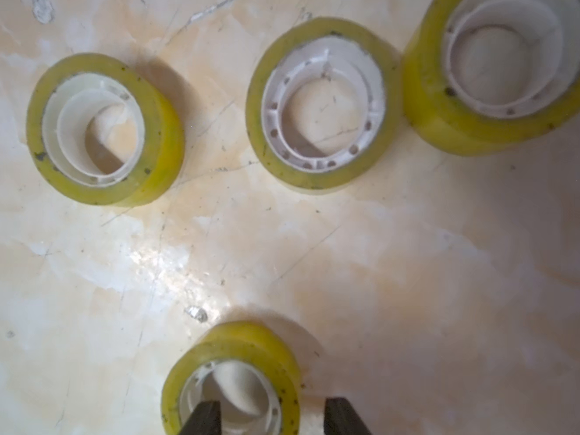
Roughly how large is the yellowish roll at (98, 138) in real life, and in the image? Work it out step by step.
Physical size ≈ 4.6 cm
Edge pixels: (56, 189), (147, 82)
Apparent size = sqrt((147 - 56)^2 + (189 - 82)^2) = 140 px
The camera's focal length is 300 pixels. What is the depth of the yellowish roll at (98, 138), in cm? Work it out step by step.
Distance = focal length * physical size / apparent size = 300 * 4.6 / 140 = 9.9 cm
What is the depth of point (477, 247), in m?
0.10
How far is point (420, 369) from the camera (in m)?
0.11
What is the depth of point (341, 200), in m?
0.11
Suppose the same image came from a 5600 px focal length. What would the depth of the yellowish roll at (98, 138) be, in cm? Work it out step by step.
Distance = focal length * physical size / apparent size = 5600 * 4.6 / 140 = 184.0 cm
